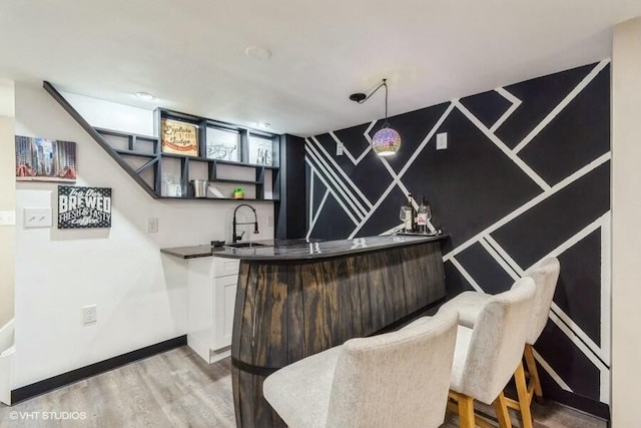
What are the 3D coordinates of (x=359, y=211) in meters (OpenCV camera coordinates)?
(0.43, -0.02, 3.25)

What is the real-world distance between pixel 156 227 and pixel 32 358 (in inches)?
48.1

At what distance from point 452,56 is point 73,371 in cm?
350

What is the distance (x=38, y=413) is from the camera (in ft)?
6.19

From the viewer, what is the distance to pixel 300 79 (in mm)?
2121

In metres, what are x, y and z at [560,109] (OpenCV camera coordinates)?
(1.65, -0.72, 2.02)

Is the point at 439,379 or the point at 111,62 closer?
the point at 439,379

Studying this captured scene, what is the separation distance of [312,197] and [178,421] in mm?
2552

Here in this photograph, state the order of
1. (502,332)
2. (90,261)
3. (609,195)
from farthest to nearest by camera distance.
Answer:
(90,261) > (609,195) > (502,332)

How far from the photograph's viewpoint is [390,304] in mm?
1847

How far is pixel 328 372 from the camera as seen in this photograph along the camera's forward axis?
3.82 ft

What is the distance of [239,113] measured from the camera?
285cm

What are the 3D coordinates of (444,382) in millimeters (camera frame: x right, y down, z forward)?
(402, 547, 956)

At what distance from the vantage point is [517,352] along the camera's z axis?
1.30 metres

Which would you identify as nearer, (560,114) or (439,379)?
(439,379)

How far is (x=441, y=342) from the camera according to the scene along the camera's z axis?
0.86m

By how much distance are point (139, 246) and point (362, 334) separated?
2118 millimetres

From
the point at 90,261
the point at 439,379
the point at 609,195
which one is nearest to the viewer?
the point at 439,379

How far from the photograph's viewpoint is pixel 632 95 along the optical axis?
1.49 meters

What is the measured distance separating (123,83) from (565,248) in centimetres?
333

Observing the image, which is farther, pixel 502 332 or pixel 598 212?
pixel 598 212

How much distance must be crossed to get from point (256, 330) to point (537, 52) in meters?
2.24

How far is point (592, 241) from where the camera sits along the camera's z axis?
6.23 feet
